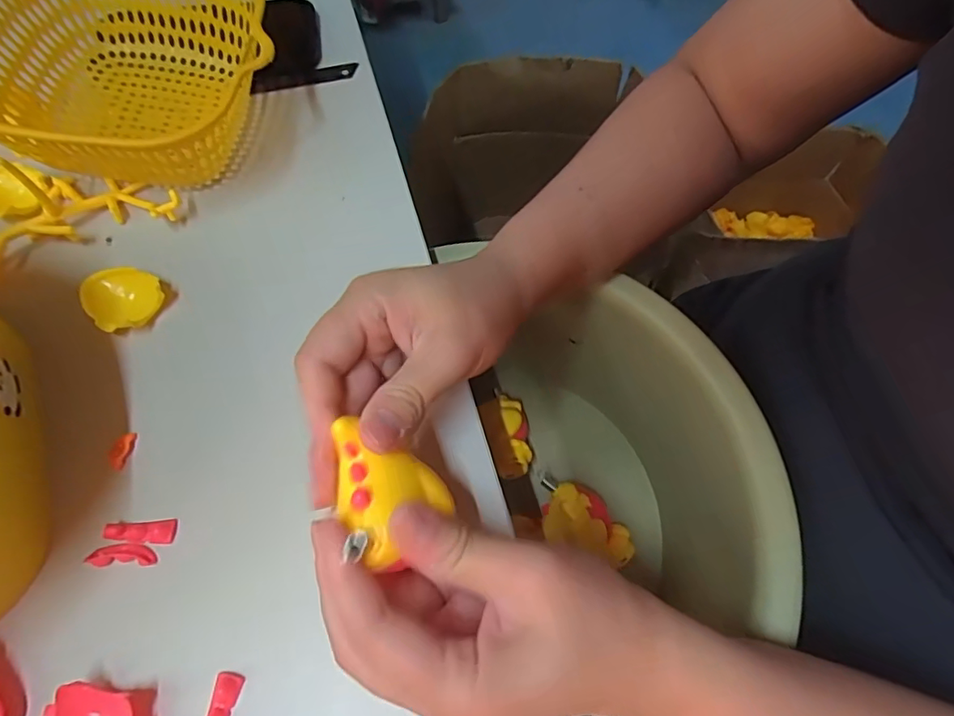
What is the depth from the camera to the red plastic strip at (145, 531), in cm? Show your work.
Opposite edges: (102, 536), (177, 530)
Real size across the view ≈ 3.6 cm
Size in the image = sqrt((177 - 102)^2 + (536 - 530)^2) = 75 px
Focal length ≈ 530 px
Depth = focal length * real size / size in the image = 530 * 3.6 / 75 = 25.4 cm
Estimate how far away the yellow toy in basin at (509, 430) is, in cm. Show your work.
Opposite edges: (497, 392), (523, 475)
Real size across the view ≈ 6.6 cm
Size in the image = sqrt((523 - 497)^2 + (475 - 392)^2) = 87 px
Depth = focal length * real size / size in the image = 530 * 6.6 / 87 = 40.2 cm
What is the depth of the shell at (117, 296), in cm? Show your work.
Opposite edges: (79, 300), (167, 300)
Real size across the view ≈ 5.1 cm
Size in the image = 167 - 79 = 88 px
Depth = focal length * real size / size in the image = 530 * 5.1 / 88 = 30.7 cm
